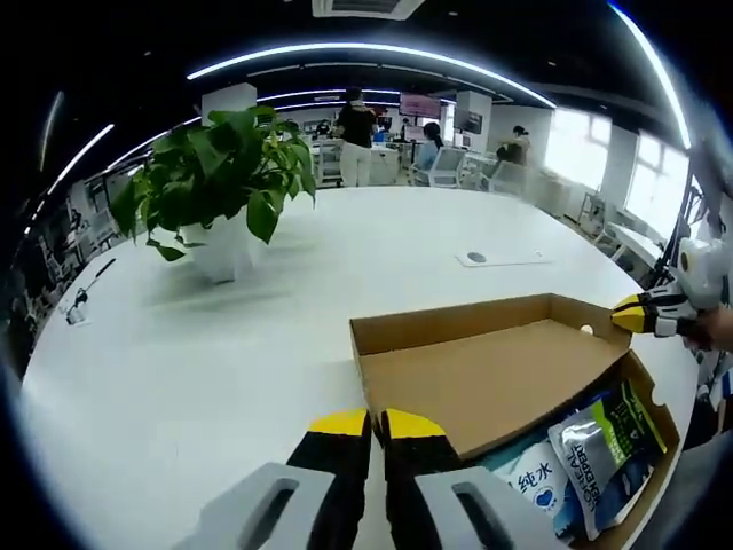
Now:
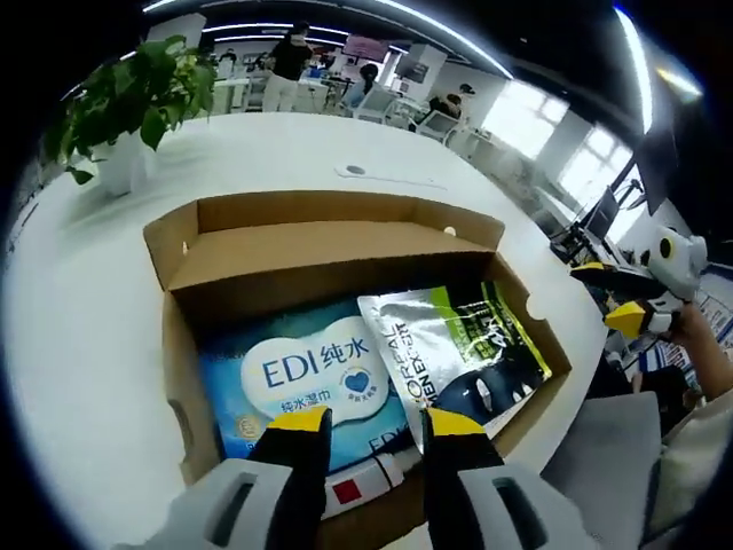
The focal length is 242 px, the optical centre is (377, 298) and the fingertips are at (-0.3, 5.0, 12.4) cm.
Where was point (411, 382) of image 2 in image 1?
[585, 490]
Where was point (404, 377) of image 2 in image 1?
[582, 488]
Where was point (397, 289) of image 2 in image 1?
[570, 411]
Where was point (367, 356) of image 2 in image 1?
[551, 476]
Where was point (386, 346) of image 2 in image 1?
[569, 467]
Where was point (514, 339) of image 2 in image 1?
[643, 428]
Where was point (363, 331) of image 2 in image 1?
[548, 455]
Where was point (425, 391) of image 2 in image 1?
[593, 495]
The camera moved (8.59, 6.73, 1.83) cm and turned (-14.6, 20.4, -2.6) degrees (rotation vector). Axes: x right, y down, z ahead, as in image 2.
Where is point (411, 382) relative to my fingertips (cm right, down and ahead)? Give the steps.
Same point in image 1: (585, 490)
Lens distortion: too large to triangulate
Depth ≈ 14.5 cm
Right of the camera ≈ 2.1 cm
Down from the camera ≈ 5.3 cm
Offset = (right, down, depth) - fingertips = (2.1, 5.3, 14.5) - (-0.3, 5.0, 12.4) = (2.4, 0.3, 2.1) cm
If I closed now, would that point be between the fingertips? no
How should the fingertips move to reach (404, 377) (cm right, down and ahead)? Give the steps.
Same point in image 1: (582, 488)
Lens distortion: too large to triangulate
Depth ≈ 14.5 cm
Right of the camera ≈ 1.7 cm
Down from the camera ≈ 5.0 cm
Offset = (right, down, depth) - fingertips = (1.7, 5.0, 14.5) - (-0.3, 5.0, 12.4) = (2.0, 0.0, 2.1) cm
If I closed now, would that point be between the fingertips? no
